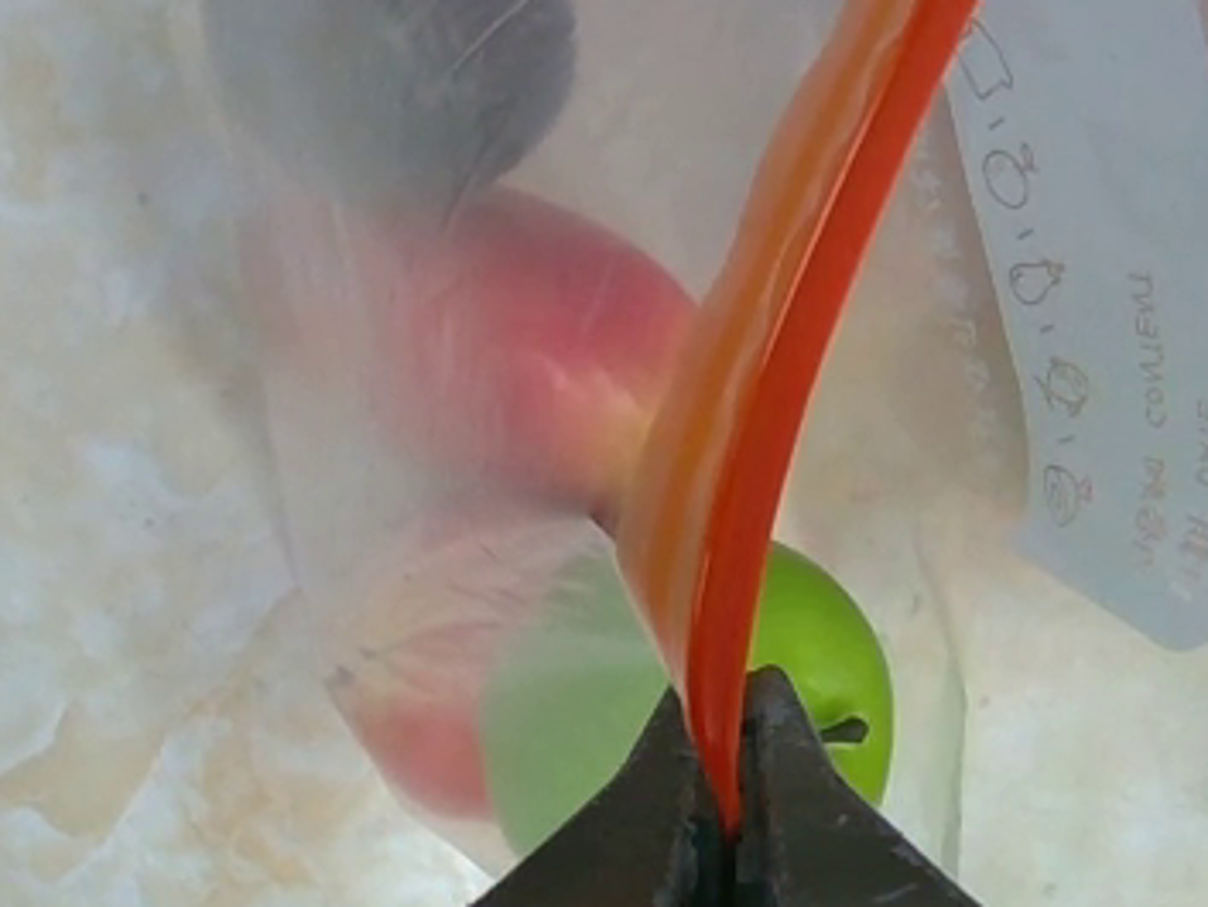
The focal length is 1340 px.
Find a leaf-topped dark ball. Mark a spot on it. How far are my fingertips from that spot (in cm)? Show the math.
Where the fingertips would meet: at (737, 701), depth ≈ 14.9 cm
Leaf-topped dark ball: at (456, 11), depth ≈ 34.4 cm
Forward = object depth - fingertip depth = 34.4 - 14.9 = 19.5 cm
Right of the fingertips ≈ -7.1 cm
Down from the fingertips ≈ -15.3 cm
Distance = sqrt(forward^2 + right^2 + down^2) = sqrt(19.5^2 + (-7.1)^2 + (-15.3)^2) = 25.8 cm
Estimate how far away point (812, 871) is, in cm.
9.0
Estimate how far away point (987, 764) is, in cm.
40.4
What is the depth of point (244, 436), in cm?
34.0
